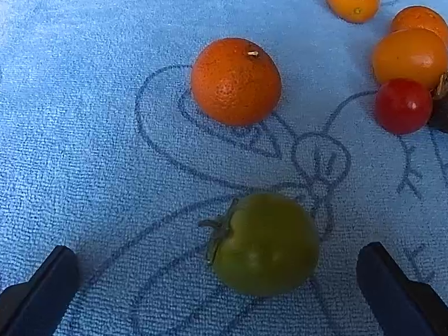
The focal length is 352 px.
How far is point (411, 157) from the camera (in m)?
0.150
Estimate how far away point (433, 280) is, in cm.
11.5
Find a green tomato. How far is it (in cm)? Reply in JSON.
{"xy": [263, 244], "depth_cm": 9.6}
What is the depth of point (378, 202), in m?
0.136
